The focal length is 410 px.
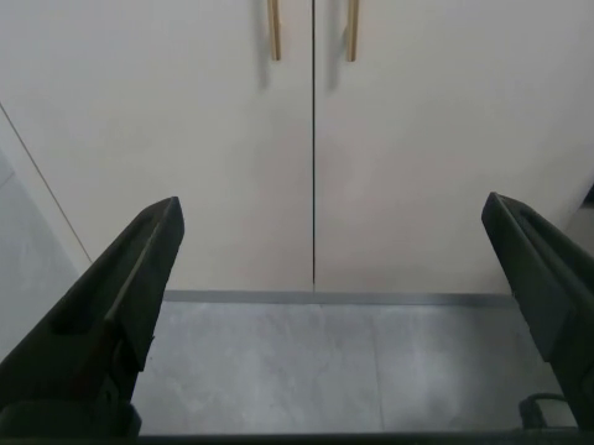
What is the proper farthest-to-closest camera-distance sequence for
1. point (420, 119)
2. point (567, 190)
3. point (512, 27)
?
point (567, 190) > point (420, 119) > point (512, 27)

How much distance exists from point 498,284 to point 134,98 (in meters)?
0.684

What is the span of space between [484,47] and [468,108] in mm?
75

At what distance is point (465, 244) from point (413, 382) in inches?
11.02

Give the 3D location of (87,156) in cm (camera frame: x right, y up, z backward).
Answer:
(-29.7, 9.3, -57.3)

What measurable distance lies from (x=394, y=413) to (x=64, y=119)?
0.697 m

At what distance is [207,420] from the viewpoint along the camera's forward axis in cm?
71.1

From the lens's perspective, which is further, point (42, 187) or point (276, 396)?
point (276, 396)

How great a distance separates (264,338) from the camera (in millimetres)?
822

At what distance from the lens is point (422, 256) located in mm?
697

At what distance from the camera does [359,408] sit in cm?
71.2

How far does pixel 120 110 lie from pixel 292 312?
0.526 metres

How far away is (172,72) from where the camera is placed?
48.9 cm

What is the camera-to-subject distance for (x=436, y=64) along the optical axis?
18.59 inches

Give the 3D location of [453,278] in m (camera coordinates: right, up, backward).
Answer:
(0.288, -0.104, -0.735)

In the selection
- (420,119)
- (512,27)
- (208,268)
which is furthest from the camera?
(208,268)

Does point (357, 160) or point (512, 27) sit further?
point (357, 160)

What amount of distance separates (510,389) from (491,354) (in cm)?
7.3

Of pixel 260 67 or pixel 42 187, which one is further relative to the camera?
pixel 42 187

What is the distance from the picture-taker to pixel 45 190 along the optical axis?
61.7cm

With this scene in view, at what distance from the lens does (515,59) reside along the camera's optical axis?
0.465 meters

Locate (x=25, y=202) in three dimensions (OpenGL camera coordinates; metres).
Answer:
(-0.415, 0.031, -0.617)

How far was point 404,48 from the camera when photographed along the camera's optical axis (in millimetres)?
462
